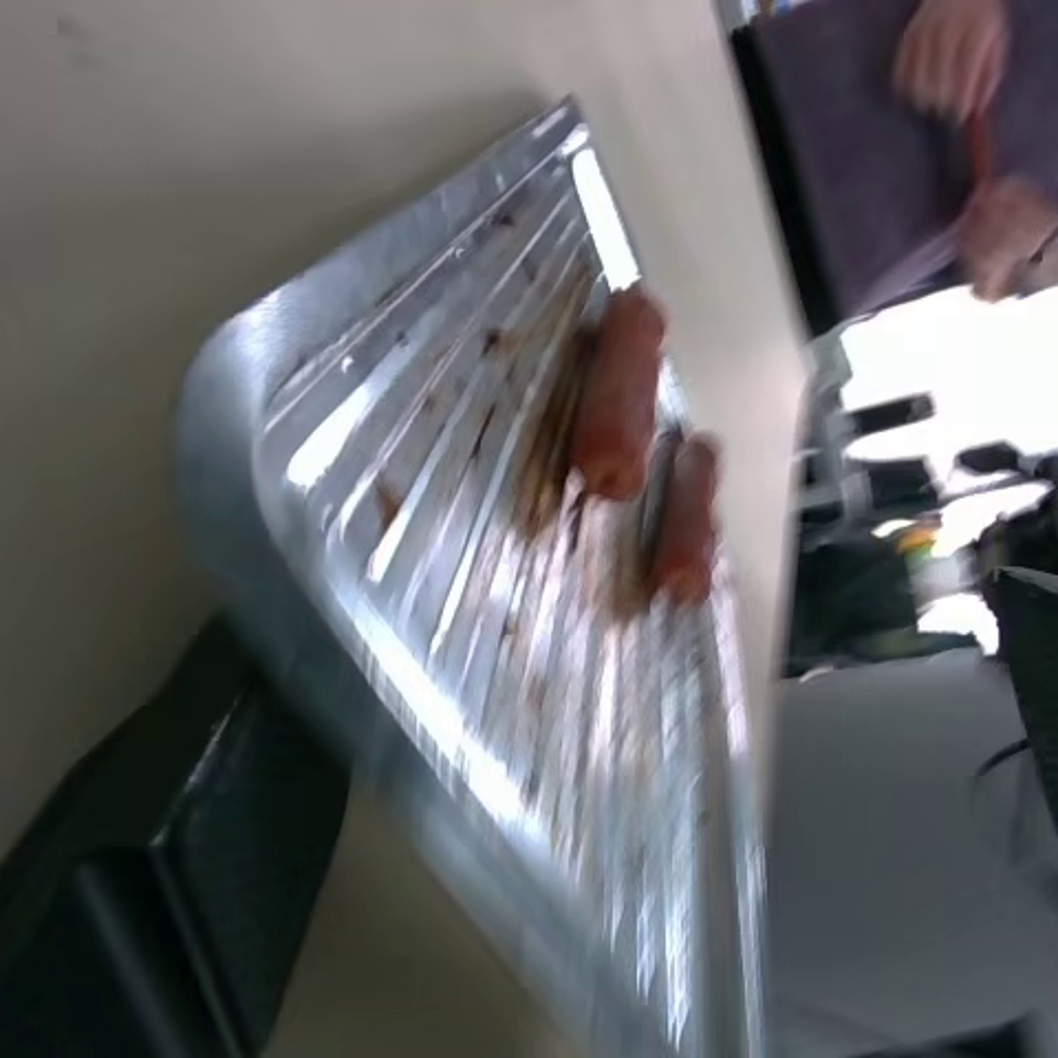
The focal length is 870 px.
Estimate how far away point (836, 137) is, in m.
0.85
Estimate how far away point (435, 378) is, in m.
0.10
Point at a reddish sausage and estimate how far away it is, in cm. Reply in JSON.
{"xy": [613, 424], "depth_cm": 16.0}
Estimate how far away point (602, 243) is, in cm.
23.4
